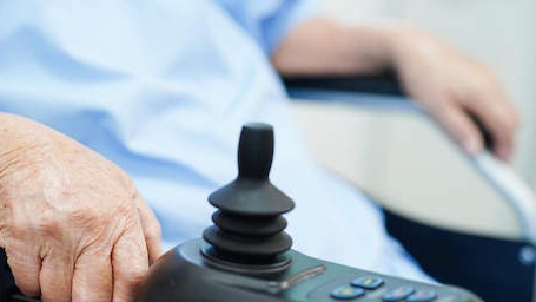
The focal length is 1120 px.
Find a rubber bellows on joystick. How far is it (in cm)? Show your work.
Location: (250, 210)
Opposite edges: (244, 268), (258, 123)
Span in pixels = sqrt((258 - 244)^2 + (268 - 123)^2) = 146 px
Real span ≈ 6.9 cm
Depth = focal length * real span / span in pixels = 1120 * 6.9 / 146 = 52.9 cm
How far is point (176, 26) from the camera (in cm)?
81.2
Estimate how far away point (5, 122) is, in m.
0.631
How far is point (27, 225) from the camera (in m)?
0.587
